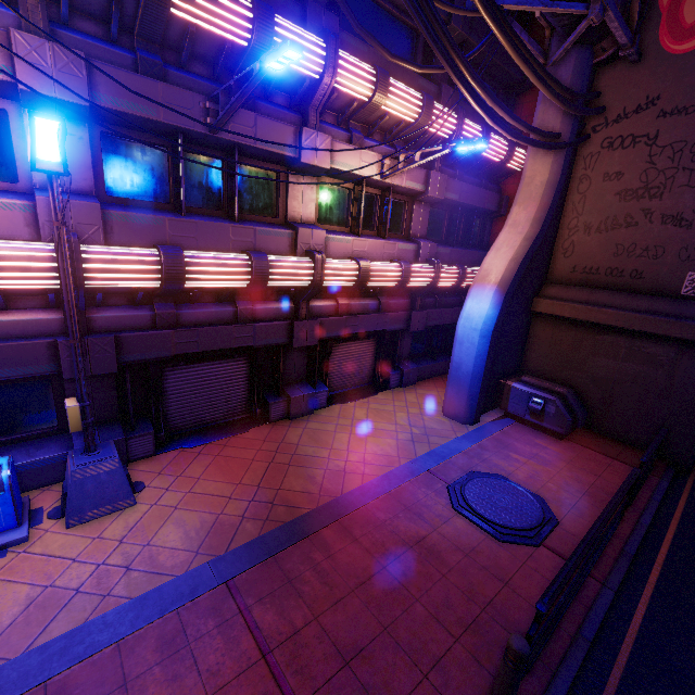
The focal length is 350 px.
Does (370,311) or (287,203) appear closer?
(287,203)

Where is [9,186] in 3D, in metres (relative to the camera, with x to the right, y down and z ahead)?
(-5.73, -2.73, 5.89)

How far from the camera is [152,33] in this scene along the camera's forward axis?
6254 millimetres

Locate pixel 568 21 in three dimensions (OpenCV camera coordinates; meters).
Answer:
(5.46, -8.06, 8.59)

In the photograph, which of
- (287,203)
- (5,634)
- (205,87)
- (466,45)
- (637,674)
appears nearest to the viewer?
(5,634)

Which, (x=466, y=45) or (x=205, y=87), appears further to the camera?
(x=466, y=45)

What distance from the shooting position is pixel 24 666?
13.5ft

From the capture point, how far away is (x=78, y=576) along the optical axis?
206 inches

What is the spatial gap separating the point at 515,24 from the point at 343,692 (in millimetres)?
13905

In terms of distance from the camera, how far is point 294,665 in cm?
436

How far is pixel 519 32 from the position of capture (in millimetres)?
9047

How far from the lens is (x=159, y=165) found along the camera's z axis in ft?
24.0

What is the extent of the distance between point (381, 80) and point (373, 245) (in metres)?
4.09

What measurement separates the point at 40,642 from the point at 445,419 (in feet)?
32.5

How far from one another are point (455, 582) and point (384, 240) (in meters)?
9.05

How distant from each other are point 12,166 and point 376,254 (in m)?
8.33

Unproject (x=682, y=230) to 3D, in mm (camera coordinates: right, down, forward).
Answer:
(9174, -3197, 9516)

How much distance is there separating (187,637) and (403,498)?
4.44 m

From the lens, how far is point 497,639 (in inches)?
192

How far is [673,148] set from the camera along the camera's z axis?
9453 mm

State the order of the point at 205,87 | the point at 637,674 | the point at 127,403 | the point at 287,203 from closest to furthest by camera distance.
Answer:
the point at 637,674, the point at 205,87, the point at 127,403, the point at 287,203

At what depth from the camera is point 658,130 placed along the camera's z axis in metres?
9.64

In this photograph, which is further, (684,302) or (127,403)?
(684,302)
